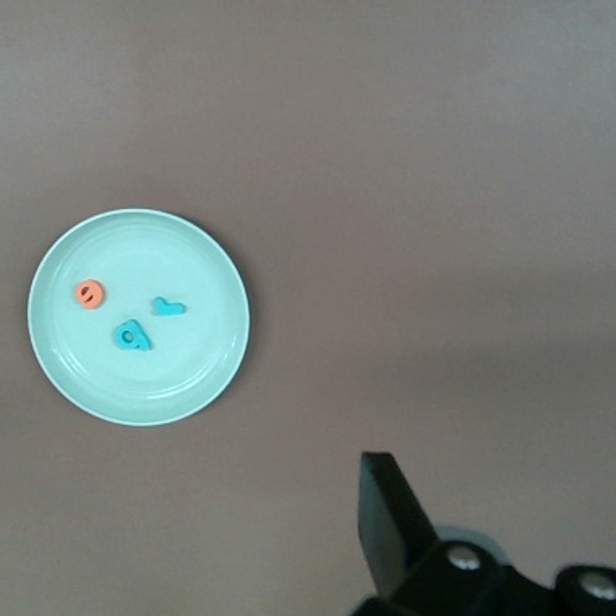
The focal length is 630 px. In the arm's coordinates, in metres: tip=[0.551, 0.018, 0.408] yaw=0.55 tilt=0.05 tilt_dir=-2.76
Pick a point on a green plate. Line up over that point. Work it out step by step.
Green plate: pixel (148, 255)
Spot straight below the gripper: (229, 258)
Error right in the picture: about -0.074 m
Error up in the picture: about 0.001 m
Picture right, in the arm's axes = (cos(yaw), sin(yaw)) = (cos(0.55), sin(0.55)) = (0.853, 0.523)
Picture up, in the arm's axes = (-sin(yaw), cos(yaw)) = (-0.523, 0.853)
Move = error right * picture right + error up * picture up = -0.074 * (0.853, 0.523) + 0.001 * (-0.523, 0.853) = (-0.064, -0.038) m
Goal = tip + move = (0.551, 0.018) + (-0.064, -0.038) = (0.487, -0.020) m
Length of the move = sqrt((-0.064)^2 + (-0.038)^2) = 0.074 m
Lined up before the move (within 0.02 m)? 0.074 >= 0.02, so no
